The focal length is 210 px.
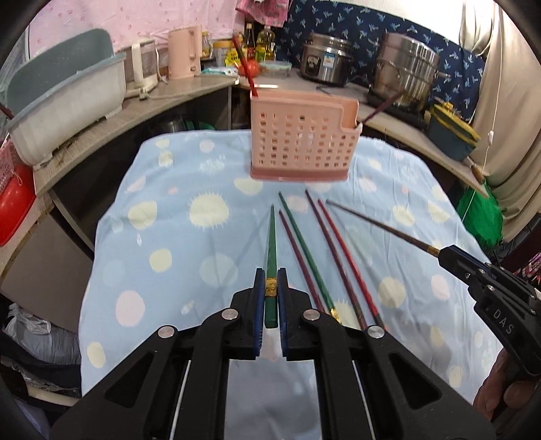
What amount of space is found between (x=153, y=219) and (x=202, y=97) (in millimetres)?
736

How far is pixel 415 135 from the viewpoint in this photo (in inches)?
23.38

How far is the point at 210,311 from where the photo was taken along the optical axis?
0.212 m

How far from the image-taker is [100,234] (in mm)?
257

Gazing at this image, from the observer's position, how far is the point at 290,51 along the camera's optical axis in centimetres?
101.6

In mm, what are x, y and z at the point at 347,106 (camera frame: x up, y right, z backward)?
(204, 138, -317)

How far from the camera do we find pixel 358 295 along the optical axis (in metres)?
0.236

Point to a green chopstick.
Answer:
(271,237)

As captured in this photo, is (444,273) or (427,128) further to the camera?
(427,128)

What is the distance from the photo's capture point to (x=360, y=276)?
250 mm

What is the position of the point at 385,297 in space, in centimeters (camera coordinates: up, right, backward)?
(-10.3, 15.3, -23.3)

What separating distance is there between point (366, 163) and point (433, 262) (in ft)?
0.832

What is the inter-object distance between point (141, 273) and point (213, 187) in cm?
18.1

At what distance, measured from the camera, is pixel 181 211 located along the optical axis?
0.974 ft

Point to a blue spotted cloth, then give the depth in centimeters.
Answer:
(162, 237), 26.6 centimeters

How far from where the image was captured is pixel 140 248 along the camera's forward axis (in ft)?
0.819

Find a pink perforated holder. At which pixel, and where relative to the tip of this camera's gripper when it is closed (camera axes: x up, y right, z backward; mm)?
[301, 142], offset (157, 49, -182)

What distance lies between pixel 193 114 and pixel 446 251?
2.919ft

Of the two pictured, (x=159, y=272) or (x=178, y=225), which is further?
(x=178, y=225)

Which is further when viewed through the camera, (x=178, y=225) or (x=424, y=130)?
(x=424, y=130)
